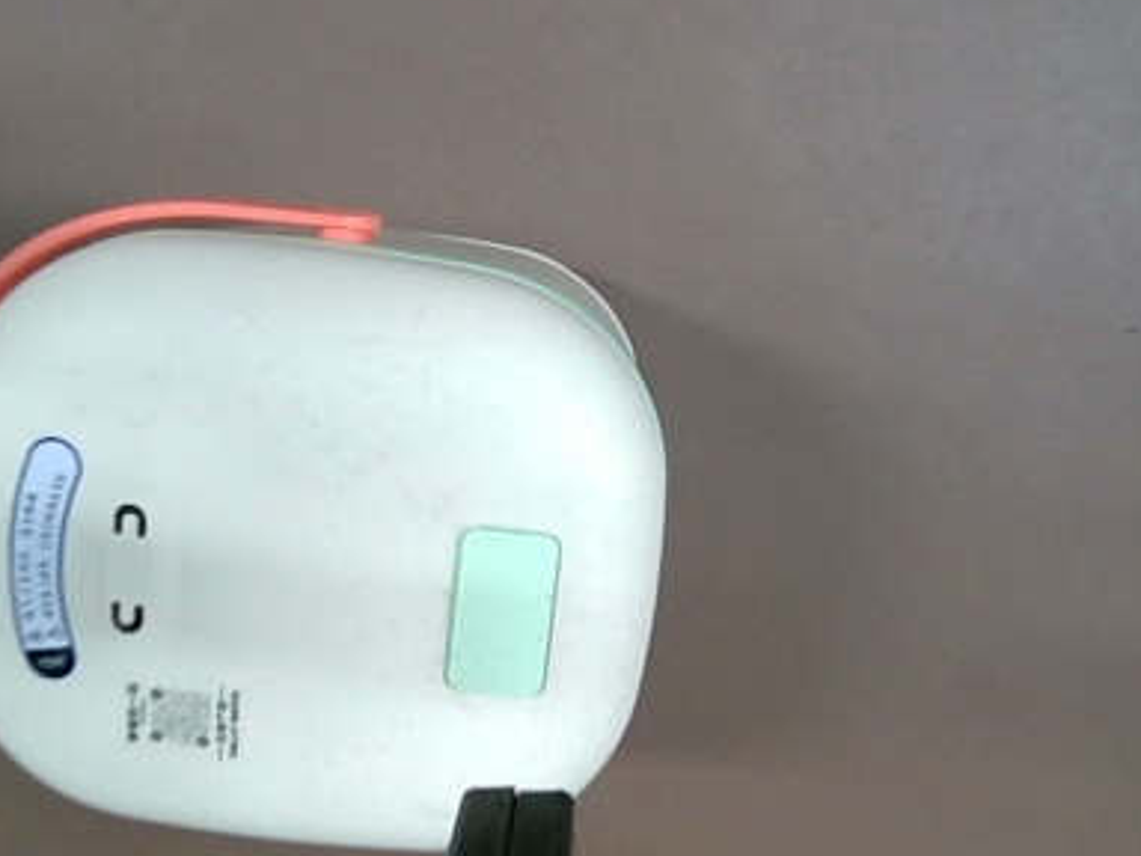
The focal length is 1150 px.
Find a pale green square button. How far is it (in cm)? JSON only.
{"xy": [503, 610], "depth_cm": 28.5}
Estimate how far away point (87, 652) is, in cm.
29.1
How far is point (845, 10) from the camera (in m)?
0.43
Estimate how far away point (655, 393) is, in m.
0.46
